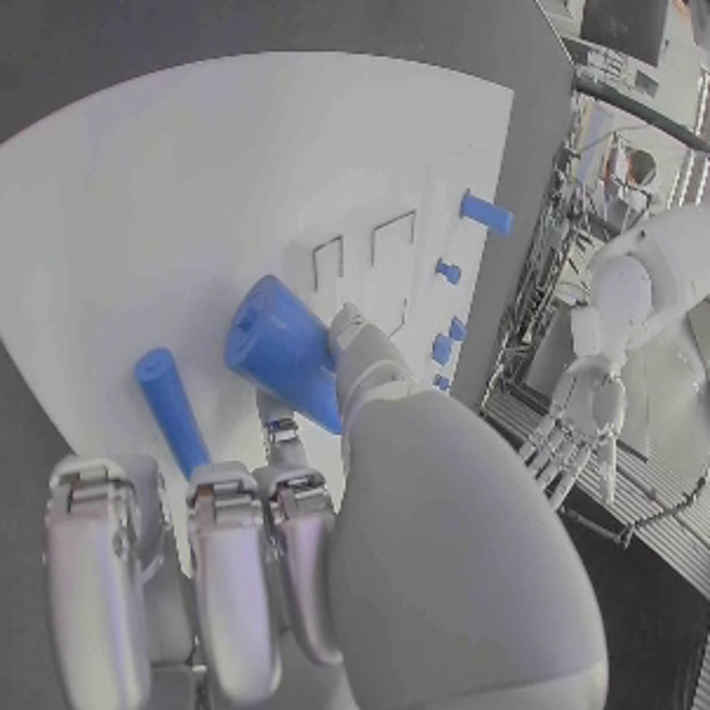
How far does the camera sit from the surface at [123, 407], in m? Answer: About 0.101 m from the camera.
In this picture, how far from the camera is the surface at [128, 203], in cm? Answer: Maybe 8.3 cm.
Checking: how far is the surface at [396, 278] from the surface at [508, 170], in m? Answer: Around 0.243 m, point to point.
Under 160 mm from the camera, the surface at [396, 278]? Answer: No
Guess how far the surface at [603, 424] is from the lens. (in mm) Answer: That's 296 mm.
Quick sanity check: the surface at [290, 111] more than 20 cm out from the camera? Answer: No
